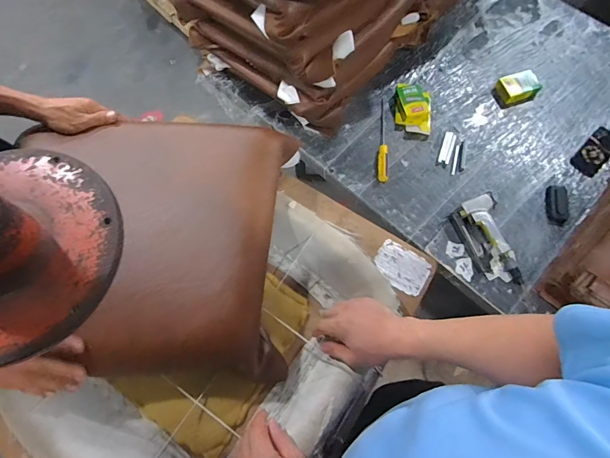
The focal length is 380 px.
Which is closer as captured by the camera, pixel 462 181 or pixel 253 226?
pixel 253 226

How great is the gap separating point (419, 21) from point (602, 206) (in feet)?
2.304

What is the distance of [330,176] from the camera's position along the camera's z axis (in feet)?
3.655

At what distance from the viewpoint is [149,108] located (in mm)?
2239

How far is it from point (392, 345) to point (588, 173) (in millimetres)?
952

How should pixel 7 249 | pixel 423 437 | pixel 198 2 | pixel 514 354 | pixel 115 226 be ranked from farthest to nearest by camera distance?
1. pixel 198 2
2. pixel 514 354
3. pixel 423 437
4. pixel 115 226
5. pixel 7 249

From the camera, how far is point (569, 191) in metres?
1.067

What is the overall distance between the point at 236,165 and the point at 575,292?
2.583ft

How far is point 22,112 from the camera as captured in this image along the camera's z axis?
0.638m

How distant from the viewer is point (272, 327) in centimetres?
64.9

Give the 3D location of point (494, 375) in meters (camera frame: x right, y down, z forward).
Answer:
(0.233, 0.181, 0.468)

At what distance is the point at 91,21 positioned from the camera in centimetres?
224.5

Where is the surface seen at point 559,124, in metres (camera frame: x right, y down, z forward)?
(0.769, -0.317, 1.150)

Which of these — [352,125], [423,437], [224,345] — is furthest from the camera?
[352,125]

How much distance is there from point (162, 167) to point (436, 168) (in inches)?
30.61

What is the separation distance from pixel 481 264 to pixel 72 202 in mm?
971

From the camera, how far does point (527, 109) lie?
1153mm

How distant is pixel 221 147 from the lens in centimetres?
65.4

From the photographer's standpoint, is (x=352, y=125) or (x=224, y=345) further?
(x=352, y=125)

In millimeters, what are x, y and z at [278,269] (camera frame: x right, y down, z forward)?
(-49, 76, 703)

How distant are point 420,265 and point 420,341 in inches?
8.59

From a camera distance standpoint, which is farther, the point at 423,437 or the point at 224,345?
the point at 224,345

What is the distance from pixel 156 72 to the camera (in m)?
2.206
